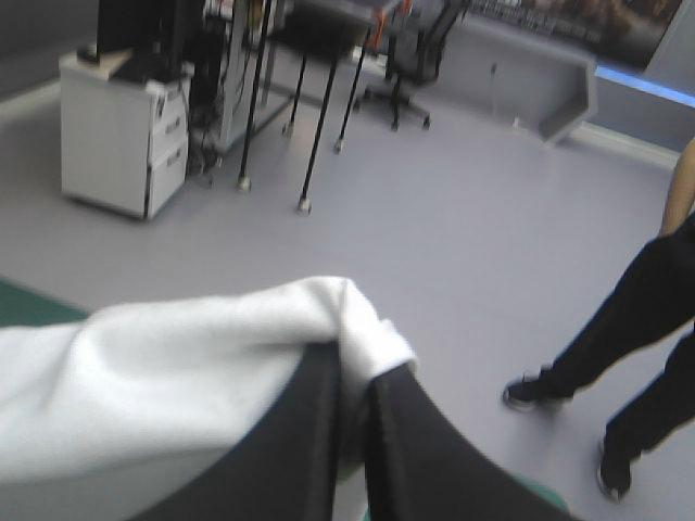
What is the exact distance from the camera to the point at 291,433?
0.262ft

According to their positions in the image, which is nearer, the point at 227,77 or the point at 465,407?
the point at 465,407

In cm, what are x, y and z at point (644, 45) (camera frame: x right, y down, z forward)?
(191.5, -122.3, 347.8)

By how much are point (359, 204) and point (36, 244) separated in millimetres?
1452

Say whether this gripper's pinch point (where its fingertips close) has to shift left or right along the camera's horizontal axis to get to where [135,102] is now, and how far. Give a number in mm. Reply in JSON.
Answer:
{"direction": "left", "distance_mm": 732}

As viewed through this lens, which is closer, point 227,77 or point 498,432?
point 498,432

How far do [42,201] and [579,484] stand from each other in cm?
216.2

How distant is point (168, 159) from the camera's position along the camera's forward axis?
2127mm

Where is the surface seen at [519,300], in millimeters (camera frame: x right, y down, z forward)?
(776, 291, 2411)

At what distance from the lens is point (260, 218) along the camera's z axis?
241.2cm

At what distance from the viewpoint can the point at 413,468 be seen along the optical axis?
0.233 feet

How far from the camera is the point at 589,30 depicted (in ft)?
11.627

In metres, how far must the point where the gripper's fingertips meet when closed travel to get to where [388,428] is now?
0.041

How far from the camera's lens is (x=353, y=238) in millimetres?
2481

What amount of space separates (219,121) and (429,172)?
4.394 feet

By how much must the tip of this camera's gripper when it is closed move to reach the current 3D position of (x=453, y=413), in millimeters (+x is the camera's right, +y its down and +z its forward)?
(352, 555, 1656)

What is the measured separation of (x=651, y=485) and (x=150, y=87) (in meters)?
2.116

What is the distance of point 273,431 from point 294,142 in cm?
312.4

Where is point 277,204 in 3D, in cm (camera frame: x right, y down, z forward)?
(-32.8, -14.6, 255.2)

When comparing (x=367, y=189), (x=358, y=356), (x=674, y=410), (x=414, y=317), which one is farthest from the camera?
(x=367, y=189)

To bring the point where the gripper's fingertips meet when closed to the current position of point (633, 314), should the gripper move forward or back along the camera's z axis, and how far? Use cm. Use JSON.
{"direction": "forward", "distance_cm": 139.3}

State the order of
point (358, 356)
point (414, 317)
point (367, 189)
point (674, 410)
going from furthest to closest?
point (367, 189) > point (414, 317) > point (674, 410) > point (358, 356)

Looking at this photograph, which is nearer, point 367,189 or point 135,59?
point 135,59

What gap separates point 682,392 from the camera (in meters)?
1.441

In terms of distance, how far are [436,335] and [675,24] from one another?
8.994 feet

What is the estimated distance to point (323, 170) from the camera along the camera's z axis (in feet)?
9.684

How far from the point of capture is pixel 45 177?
225.5 cm
